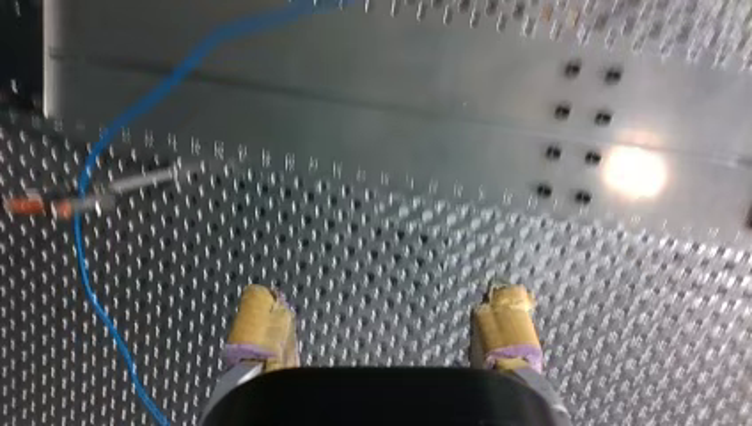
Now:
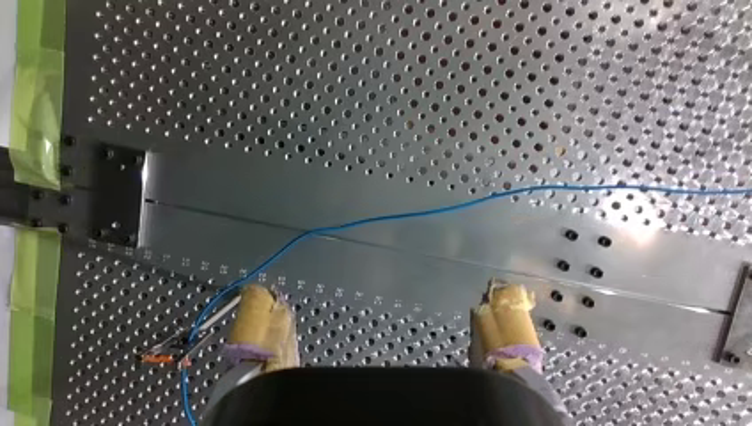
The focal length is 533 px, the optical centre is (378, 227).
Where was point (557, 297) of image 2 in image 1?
[554, 154]
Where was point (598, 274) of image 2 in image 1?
[604, 121]
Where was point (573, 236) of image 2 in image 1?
[574, 72]
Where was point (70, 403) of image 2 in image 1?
out of view
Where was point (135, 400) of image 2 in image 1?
[58, 304]
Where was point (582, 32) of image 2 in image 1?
out of view
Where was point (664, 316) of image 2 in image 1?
[687, 173]
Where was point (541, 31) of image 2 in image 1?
out of view
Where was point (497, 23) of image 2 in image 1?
out of view
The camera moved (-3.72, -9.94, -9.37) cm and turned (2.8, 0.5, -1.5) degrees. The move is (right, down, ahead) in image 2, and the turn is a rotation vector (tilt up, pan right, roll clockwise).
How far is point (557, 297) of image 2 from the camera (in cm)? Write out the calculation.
In image 1: (554, 154)
Lens distortion: small
Corrected for the turn = (554, 154) rotated by (-2.8, -0.5, 1.5) degrees = (549, 185)
Parallax in y = 185 - 297 = -112 px
Pixels from centre = 185 - 227 = -42 px
Depth = (focal length * move down - pixels from centre * move ahead) / parallax = (533 * (-9.94) - (-42) * (-9.37)) / (-112) = (-5298.02 - 393.54) / (-112) = -5691.56 / (-112) = 50.8 cm
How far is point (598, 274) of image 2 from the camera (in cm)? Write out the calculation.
In image 1: (604, 121)
Lens distortion: small
Corrected for the turn = (604, 121) rotated by (-2.8, -0.5, 1.5) degrees = (599, 154)
Parallax in y = 154 - 274 = -120 px
Pixels from centre = 154 - 227 = -73 px
Depth = (focal length * move down - pixels from centre * move ahead) / parallax = (533 * (-9.94) - (-73) * (-9.37)) / (-120) = (-5298.02 - 684.01) / (-120) = -5982.03 / (-120) = 49.9 cm
